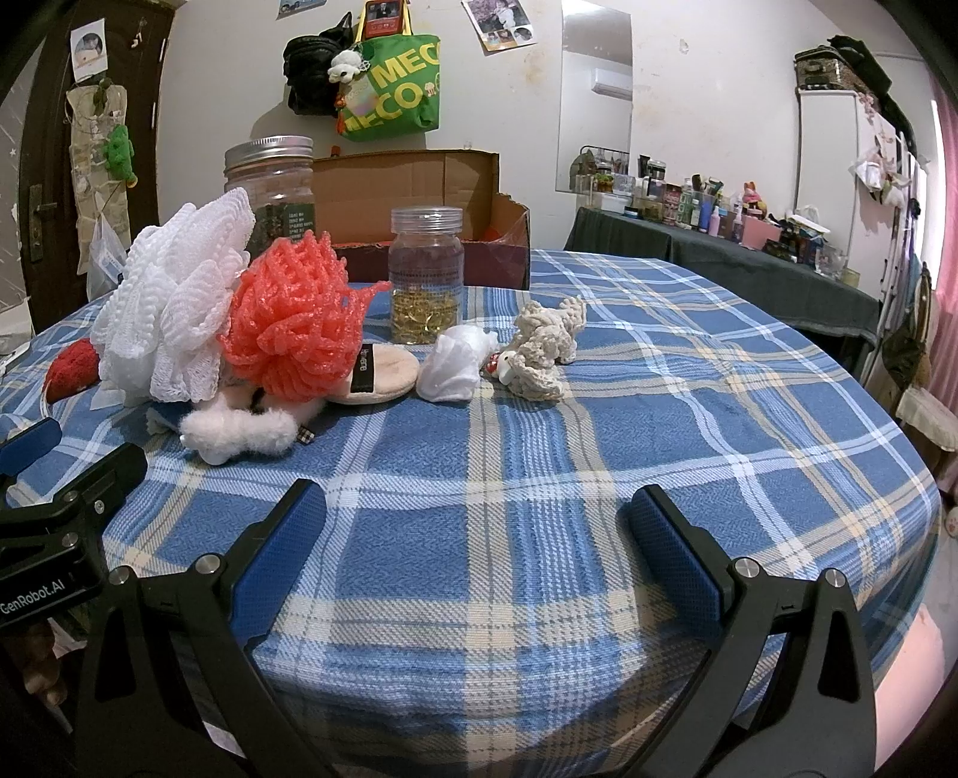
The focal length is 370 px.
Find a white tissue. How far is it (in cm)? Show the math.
Location: (450, 371)
Opposite edges: (432, 352), (479, 376)
Size in the image = √((479 − 432)² + (376 − 352)²) = 53 px
Actual size ≈ 2.3 cm
Distance from the camera = focal length × actual size ÷ size in the image = 370 × 2.3 ÷ 53 = 16.1 cm
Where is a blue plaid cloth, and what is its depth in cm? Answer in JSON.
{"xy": [473, 617], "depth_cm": 7.7}
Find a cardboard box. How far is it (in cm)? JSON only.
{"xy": [357, 190], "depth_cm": 47.8}
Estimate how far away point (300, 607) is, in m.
0.07
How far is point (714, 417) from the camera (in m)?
0.15
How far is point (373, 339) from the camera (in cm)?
21.0
